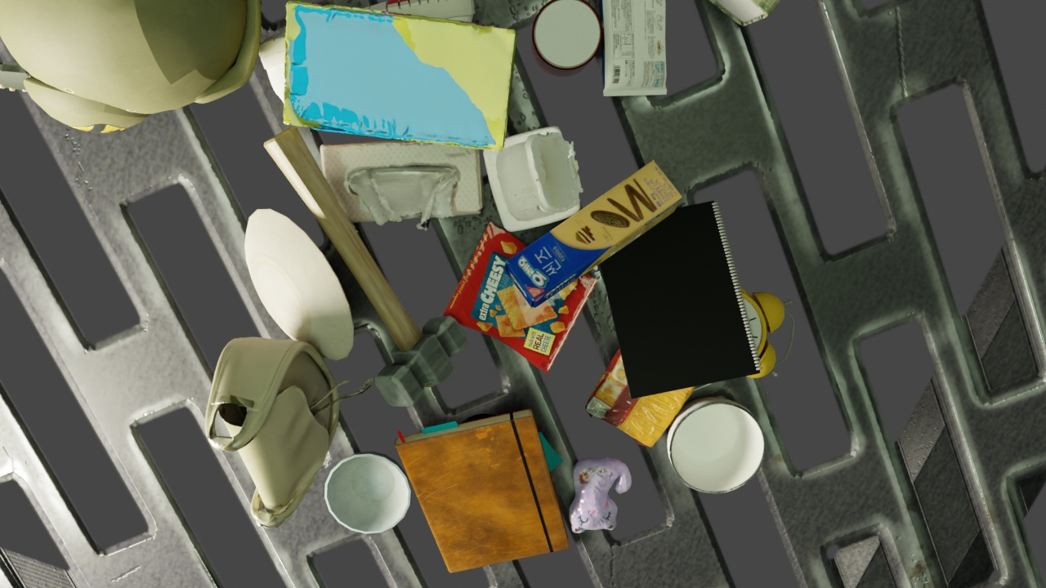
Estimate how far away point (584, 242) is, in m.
0.816
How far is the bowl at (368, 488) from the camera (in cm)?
94.2
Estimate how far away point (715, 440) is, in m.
0.882
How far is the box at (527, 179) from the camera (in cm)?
82.1
